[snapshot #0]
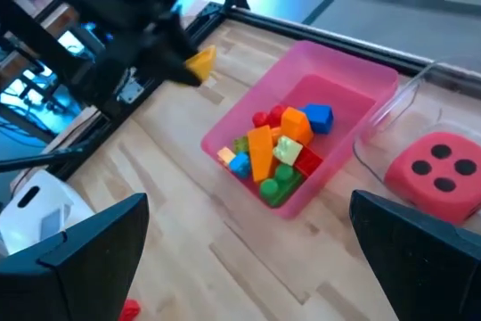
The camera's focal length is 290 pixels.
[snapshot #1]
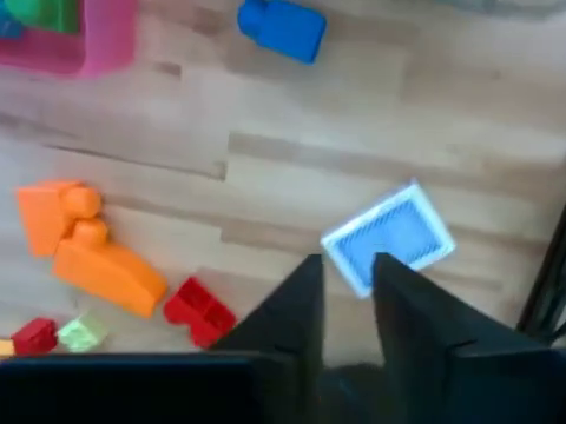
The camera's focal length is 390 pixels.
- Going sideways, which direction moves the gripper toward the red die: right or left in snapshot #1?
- Left.
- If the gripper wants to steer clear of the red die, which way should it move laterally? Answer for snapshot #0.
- Left.
